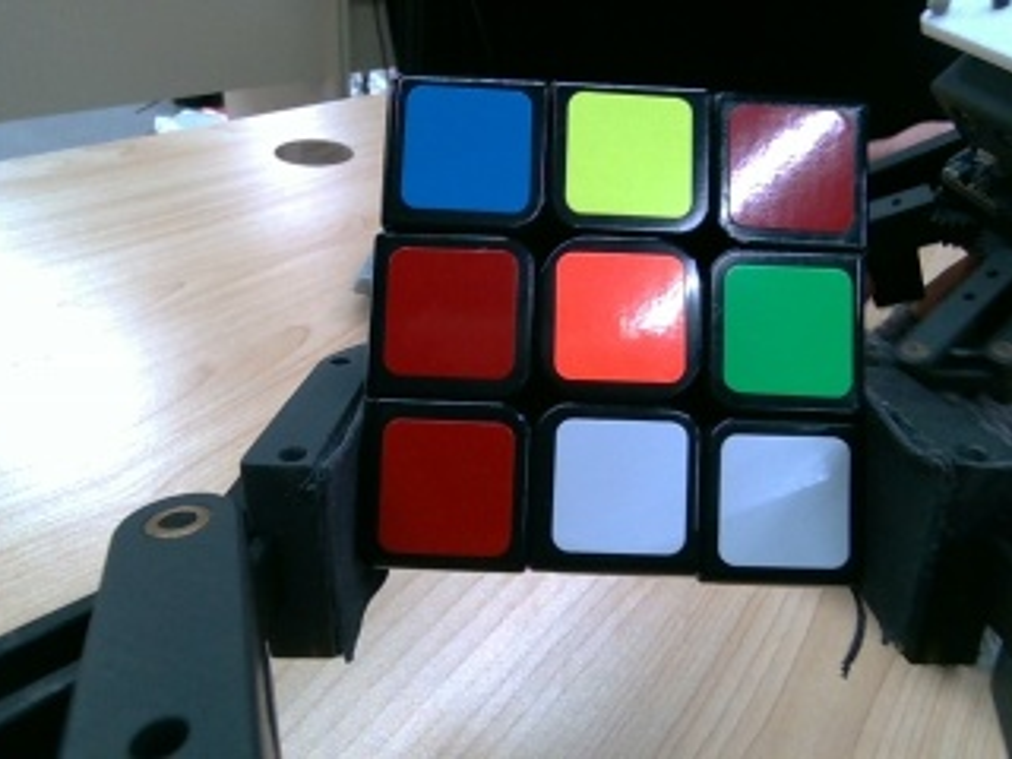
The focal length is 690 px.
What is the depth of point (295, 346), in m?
0.269
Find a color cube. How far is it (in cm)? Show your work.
Pixel: (611, 431)
Endpoints: (370, 318), (859, 341)
Apparent size = sqrt((859 - 370)^2 + (341 - 318)^2) = 490 px
Physical size ≈ 6.1 cm
Depth = focal length * physical size / apparent size = 690 * 6.1 / 490 = 8.6 cm
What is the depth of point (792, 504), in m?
0.083
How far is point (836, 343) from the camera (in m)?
0.084
